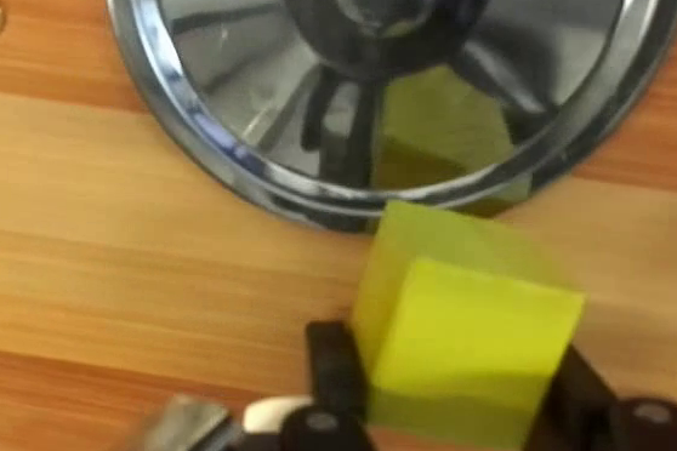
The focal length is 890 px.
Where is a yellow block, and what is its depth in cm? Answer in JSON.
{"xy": [464, 350], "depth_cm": 14.6}
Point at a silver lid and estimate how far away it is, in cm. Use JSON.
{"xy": [388, 138], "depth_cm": 16.9}
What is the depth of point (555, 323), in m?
0.143
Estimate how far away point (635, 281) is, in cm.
17.8
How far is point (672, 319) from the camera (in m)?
0.181
